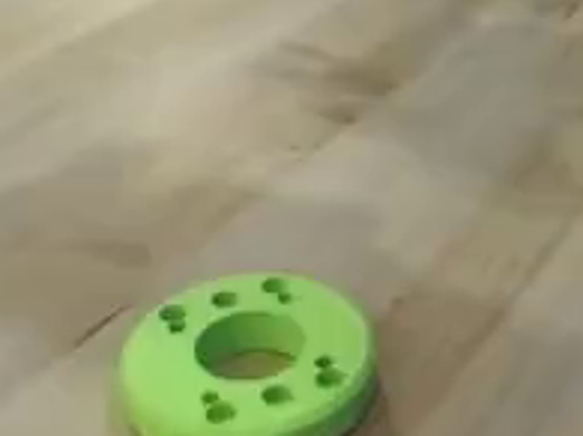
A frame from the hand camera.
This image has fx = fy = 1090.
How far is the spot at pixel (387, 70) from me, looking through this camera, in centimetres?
approx. 62.0 centimetres
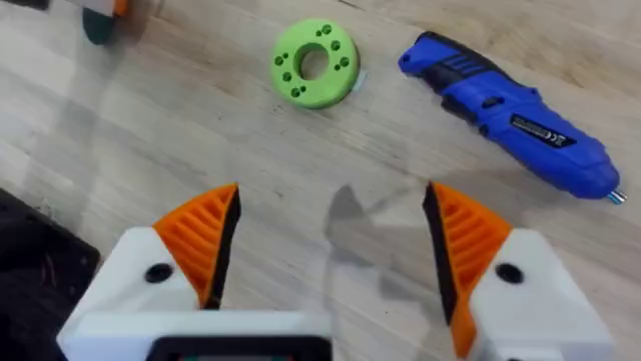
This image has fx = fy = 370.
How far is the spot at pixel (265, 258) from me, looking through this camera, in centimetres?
approx. 39.8 centimetres
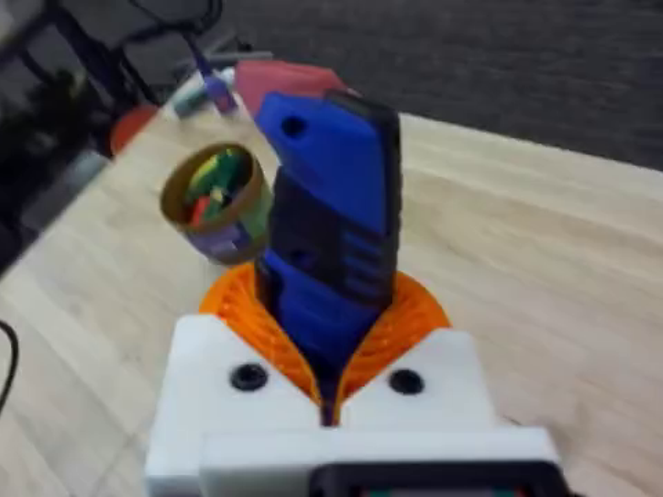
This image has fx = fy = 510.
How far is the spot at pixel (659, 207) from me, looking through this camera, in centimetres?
approx. 53.8 centimetres
